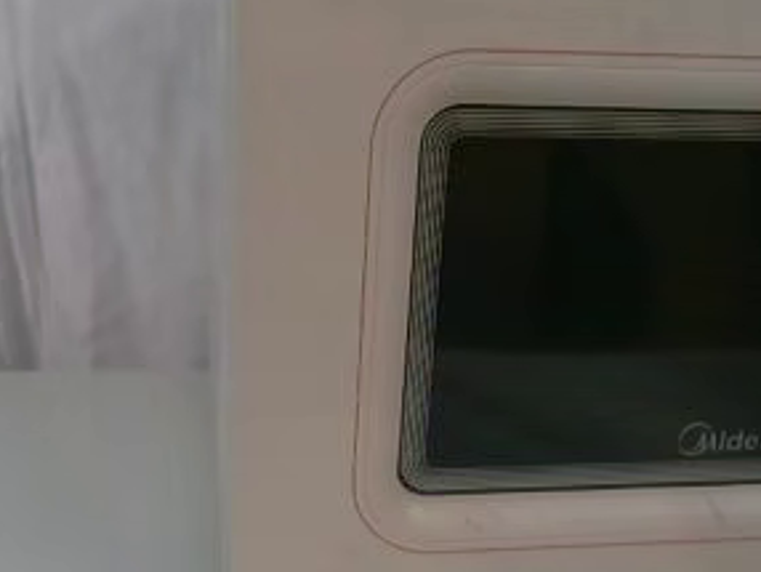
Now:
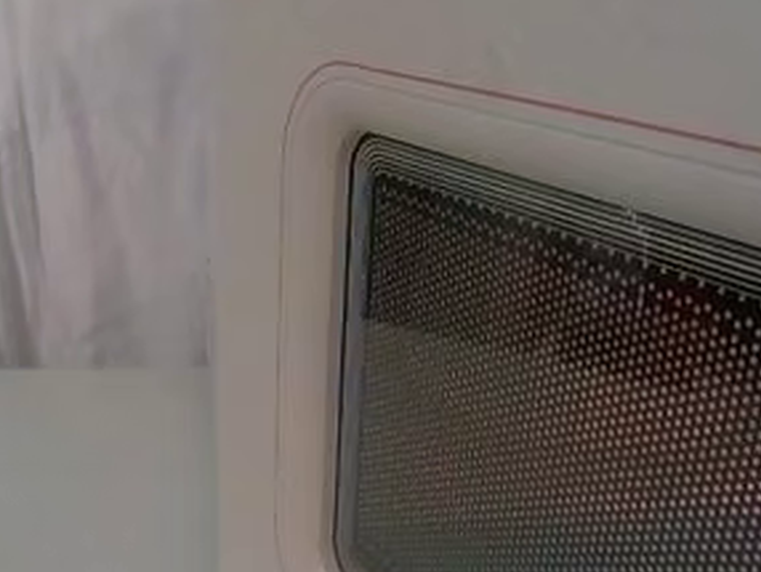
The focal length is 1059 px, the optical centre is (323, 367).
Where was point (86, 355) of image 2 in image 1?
[86, 357]
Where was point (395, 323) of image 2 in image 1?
moved
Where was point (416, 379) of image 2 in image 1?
moved
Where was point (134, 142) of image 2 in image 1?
[135, 144]
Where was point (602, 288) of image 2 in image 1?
moved
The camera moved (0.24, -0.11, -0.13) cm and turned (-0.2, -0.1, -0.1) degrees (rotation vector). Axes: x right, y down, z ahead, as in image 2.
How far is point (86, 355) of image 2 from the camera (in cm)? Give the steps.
In image 1: (86, 357)
Lens distortion: small
Without the rotation = (86, 357) rotated by (0.2, 0.1, 0.1) degrees = (88, 353)
Disparity in x = 88 - 86 = 2 px, too small to triangulate
Depth by eye ≈ 69.0 cm
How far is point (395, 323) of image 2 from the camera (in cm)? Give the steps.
In image 1: it moved, so can't triangulate
Depth by eye ≈ 26.7 cm
